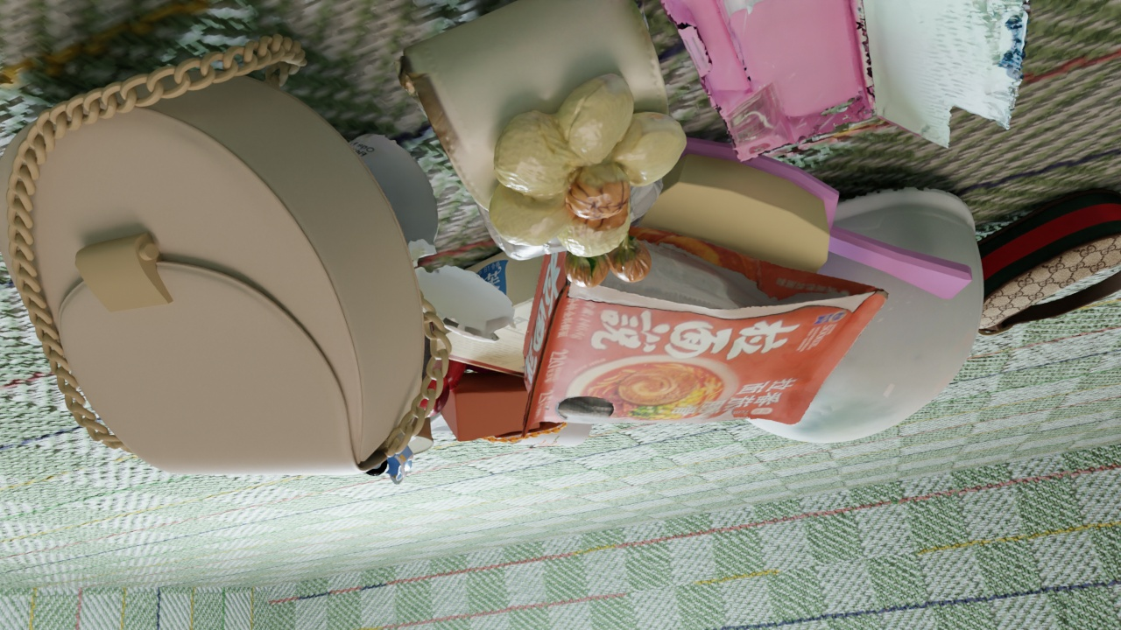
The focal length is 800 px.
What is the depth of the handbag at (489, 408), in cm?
81.9
